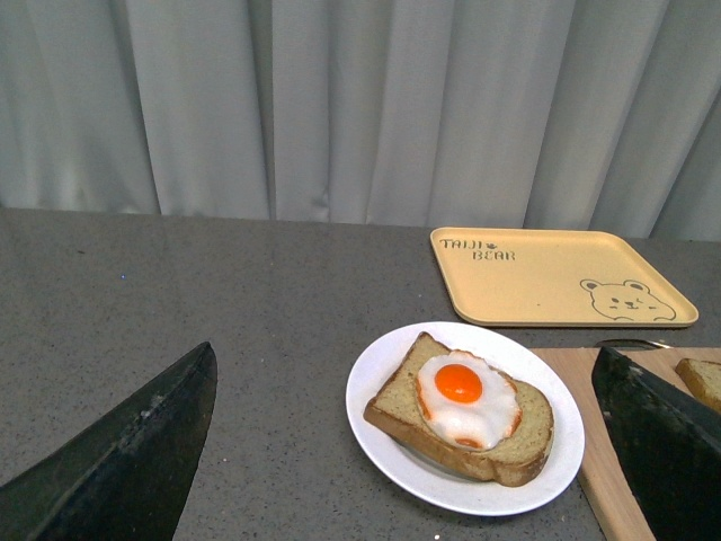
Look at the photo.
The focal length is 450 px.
(1) Is the spot at pixel [243, 85] or is the spot at pixel [567, 339] the farther one from the camera?
Solution: The spot at pixel [243, 85].
(2) Looking at this photo, what's the depth of the spot at pixel [220, 35]? No need to be exact.
Solution: Around 57 cm.
(3) Has the spot at pixel [364, 287] got more than 40 cm of space between it and the camera?
Solution: Yes.
(4) How far off is the spot at pixel [287, 80] from whoever took this picture? No need to be exact.
Solution: Around 60 cm.
(5) Can you tell how far the spot at pixel [65, 149] is from the camera? No need to be exact.
Solution: Around 67 cm.
(6) How much distance lies between the spot at pixel [567, 339] and the spot at pixel [243, 85], point to point? No need to be exact.
Solution: Around 53 cm.
(7) Under 30 cm from the camera, the spot at pixel [310, 96]?
Solution: No.
